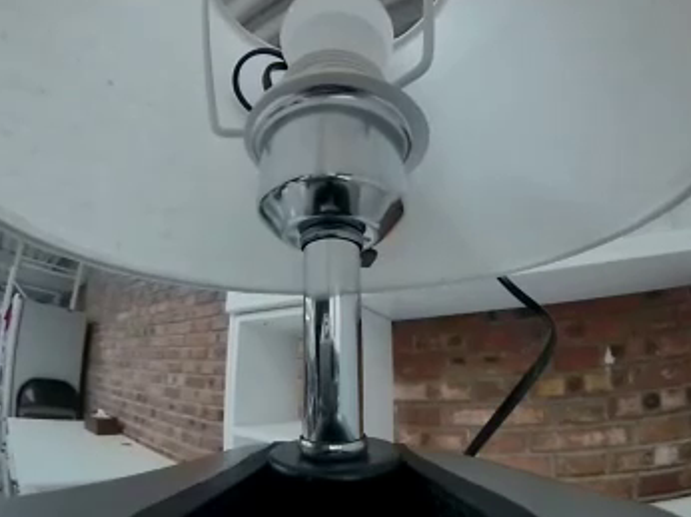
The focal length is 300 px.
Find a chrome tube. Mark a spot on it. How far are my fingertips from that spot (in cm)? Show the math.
Where the fingertips would meet: at (330, 434), depth: about 10.7 cm
Chrome tube: at (332, 260), depth: about 9.1 cm
Ahead = object depth - fingertip depth = 9.1 - 10.7 = -1.6 cm
Right of the fingertips: about 0.2 cm
Down from the fingertips: about -6.3 cm
Total distance = sqrt(ahead^2 + right^2 + down^2) = sqrt((-1.6)^2 + 0.2^2 + (-6.3)^2) = 6.5 cm
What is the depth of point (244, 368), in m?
0.63
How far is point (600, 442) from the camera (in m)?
0.48
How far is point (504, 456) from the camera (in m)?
0.57
